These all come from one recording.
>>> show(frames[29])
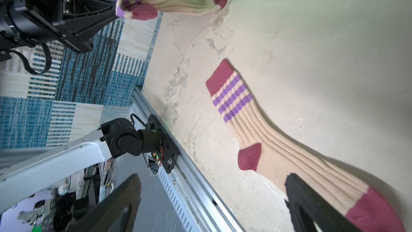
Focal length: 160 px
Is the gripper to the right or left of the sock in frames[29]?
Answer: Right.
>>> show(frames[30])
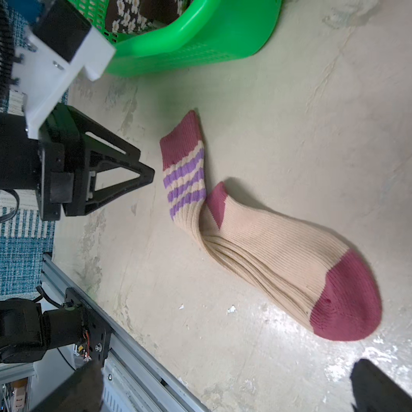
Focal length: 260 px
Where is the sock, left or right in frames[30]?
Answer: Right.
